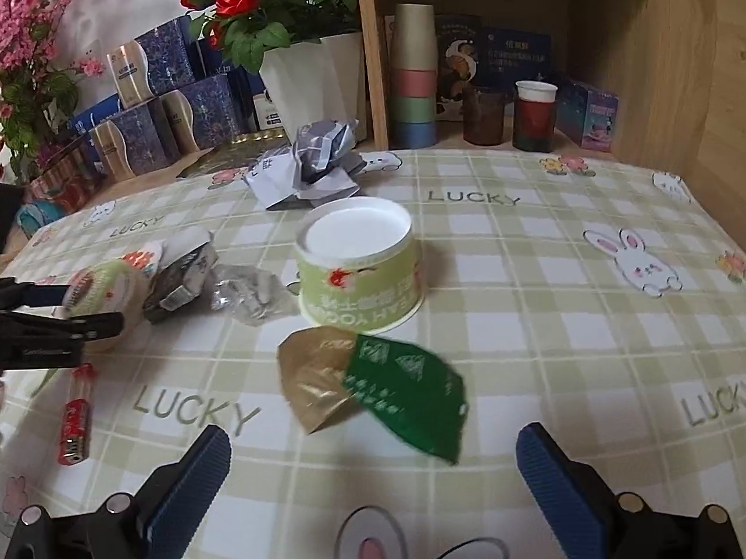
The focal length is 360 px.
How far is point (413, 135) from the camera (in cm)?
47.5
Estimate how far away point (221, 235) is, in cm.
31.7
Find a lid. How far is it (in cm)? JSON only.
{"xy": [102, 286], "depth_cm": 23.0}
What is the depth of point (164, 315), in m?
0.24
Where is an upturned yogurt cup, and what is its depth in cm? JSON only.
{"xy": [357, 271], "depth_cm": 18.8}
